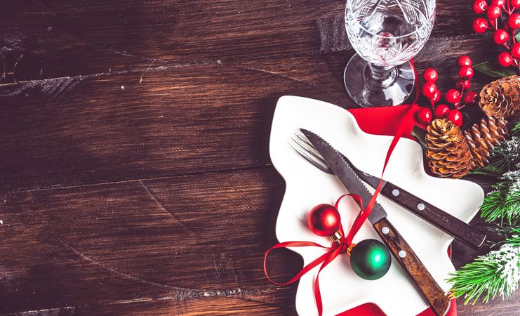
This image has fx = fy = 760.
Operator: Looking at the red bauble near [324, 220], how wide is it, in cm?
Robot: Roughly 2.8 cm.
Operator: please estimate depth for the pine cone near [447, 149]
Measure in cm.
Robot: Roughly 64.7 cm.
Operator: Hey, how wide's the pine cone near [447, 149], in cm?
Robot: Roughly 3.6 cm.
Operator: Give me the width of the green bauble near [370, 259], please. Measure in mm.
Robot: Roughly 35 mm.
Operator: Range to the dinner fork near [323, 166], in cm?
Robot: Roughly 69.3 cm.
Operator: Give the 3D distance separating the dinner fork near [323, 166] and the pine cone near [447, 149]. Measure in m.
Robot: Roughly 0.113 m.
